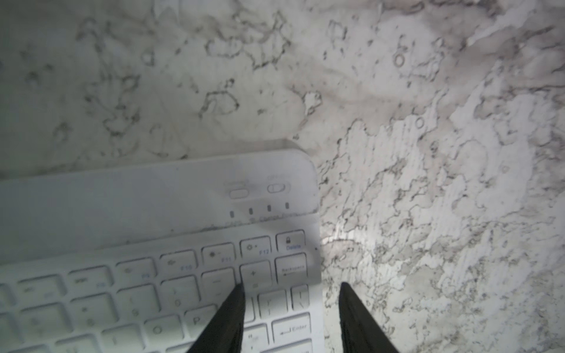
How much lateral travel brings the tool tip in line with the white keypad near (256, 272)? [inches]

0.6 in to the left

